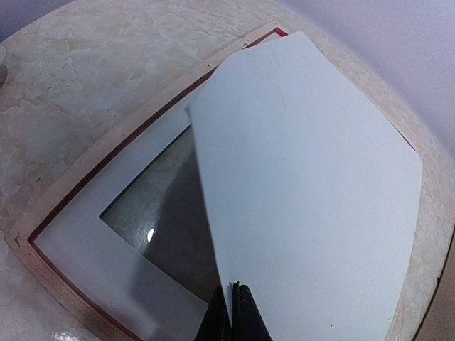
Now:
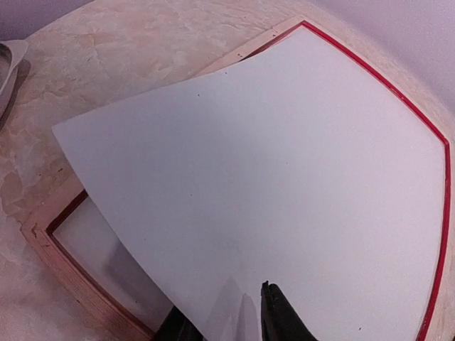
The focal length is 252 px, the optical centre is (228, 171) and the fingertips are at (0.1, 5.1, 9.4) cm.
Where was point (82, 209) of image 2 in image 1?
[61, 219]
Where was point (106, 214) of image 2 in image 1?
[82, 224]
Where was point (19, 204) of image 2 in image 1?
[1, 213]
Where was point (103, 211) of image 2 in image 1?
[80, 221]
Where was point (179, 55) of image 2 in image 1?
[151, 63]
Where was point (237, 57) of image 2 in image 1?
[207, 68]
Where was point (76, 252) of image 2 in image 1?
[57, 259]
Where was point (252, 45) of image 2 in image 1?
[222, 55]
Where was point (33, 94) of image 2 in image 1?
[11, 101]
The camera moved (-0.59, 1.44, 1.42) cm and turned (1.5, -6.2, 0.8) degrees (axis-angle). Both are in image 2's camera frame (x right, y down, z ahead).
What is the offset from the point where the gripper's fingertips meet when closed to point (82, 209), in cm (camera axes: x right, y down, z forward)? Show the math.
Match in image 1: (61, 219)
Lens distortion: too large to triangulate
Depth ~ 14.9 cm
Right of the camera ~ -9.8 cm
Down from the camera ~ 2.6 cm
From the fingertips = (right, down, depth) - fingertips = (-9.8, 2.6, 14.9) - (0.1, 5.1, 9.4) = (-9.9, -2.5, 5.5) cm
Between the fingers? no
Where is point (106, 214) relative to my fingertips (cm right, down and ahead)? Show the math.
Match in image 1: (82, 224)
Lens distortion: too large to triangulate
Depth ~ 14.3 cm
Right of the camera ~ -7.6 cm
Down from the camera ~ 2.7 cm
From the fingertips = (right, down, depth) - fingertips = (-7.6, 2.7, 14.3) - (0.1, 5.1, 9.4) = (-7.7, -2.4, 4.9) cm
Between the fingers? no
